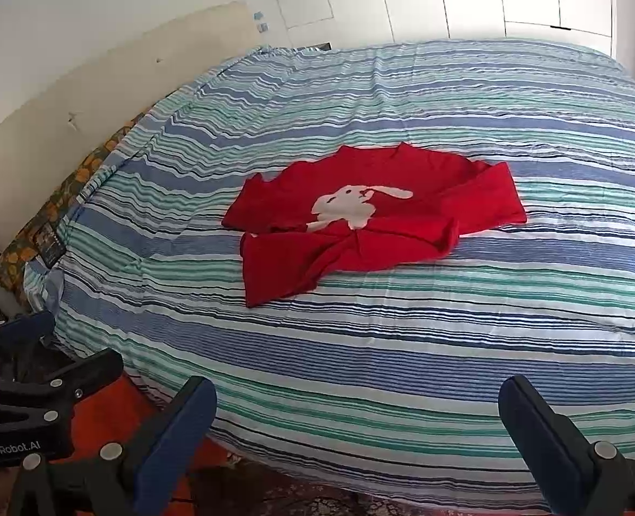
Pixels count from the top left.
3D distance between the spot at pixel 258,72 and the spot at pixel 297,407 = 140.6 cm.
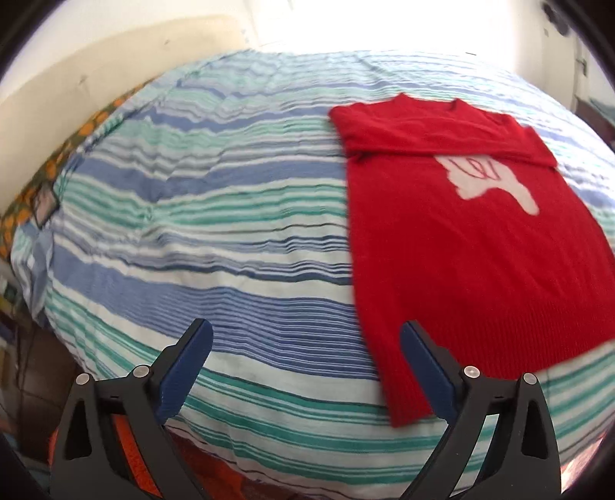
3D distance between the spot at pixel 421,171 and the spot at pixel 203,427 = 30.2 cm.
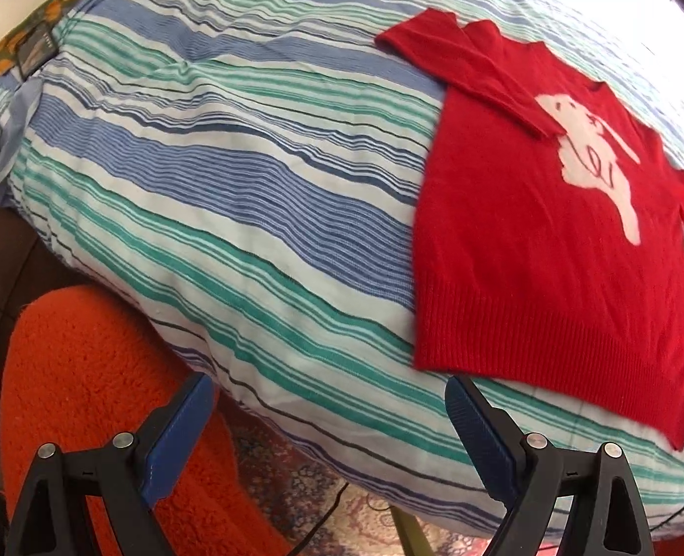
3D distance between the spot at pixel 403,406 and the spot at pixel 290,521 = 56.9 cm.
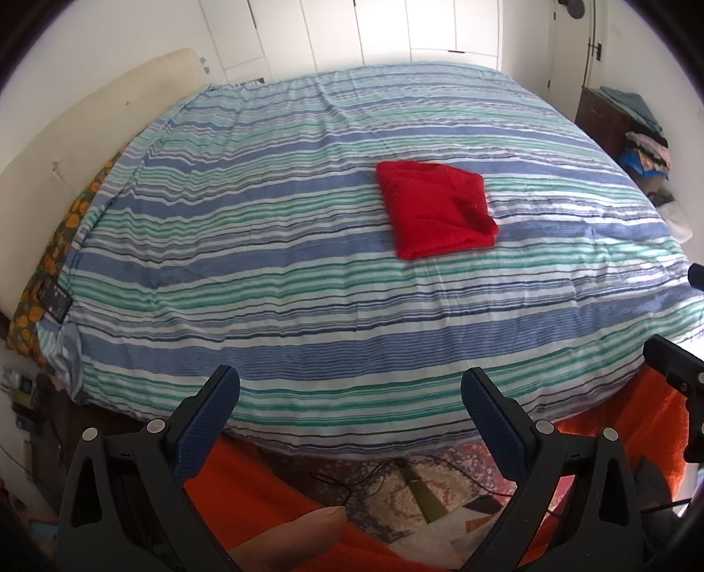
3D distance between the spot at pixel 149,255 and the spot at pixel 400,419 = 62.5 cm.
